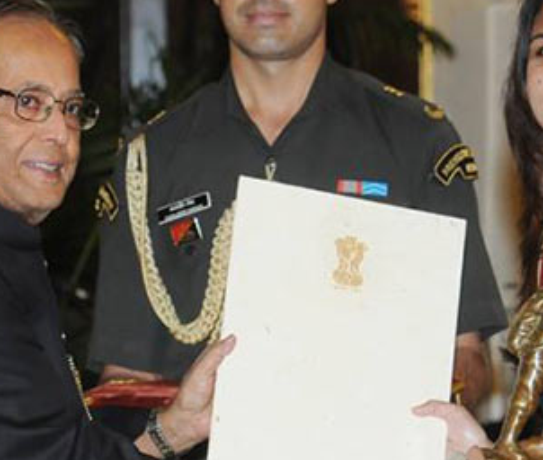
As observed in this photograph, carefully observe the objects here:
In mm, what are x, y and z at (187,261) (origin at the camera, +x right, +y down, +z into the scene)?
(-175, 66, 4266)

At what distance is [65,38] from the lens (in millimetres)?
3567

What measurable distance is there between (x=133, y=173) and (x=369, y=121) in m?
0.51

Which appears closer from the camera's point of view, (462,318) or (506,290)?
(462,318)

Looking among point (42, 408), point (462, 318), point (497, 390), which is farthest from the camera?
point (497, 390)

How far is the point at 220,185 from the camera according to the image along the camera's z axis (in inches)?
169

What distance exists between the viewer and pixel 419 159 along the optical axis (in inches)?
170

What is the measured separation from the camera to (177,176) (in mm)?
4323

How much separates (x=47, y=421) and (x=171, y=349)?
38.3 inches

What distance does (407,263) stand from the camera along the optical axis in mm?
3683

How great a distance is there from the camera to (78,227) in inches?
277

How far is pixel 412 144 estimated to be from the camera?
432cm

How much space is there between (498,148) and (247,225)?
418 cm

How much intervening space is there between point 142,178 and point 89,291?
2.83m

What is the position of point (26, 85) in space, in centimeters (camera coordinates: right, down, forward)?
(-42, -24, 347)

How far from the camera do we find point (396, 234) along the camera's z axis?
3680 mm

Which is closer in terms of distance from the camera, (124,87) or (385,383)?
(385,383)

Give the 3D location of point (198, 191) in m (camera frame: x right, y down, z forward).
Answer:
(-0.15, -0.08, 4.30)

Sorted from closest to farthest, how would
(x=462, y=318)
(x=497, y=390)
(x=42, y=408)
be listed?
(x=42, y=408) → (x=462, y=318) → (x=497, y=390)

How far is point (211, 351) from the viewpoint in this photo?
380cm

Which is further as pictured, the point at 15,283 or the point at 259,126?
the point at 259,126

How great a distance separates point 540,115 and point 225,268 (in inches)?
40.2

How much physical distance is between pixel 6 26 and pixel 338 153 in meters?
1.01
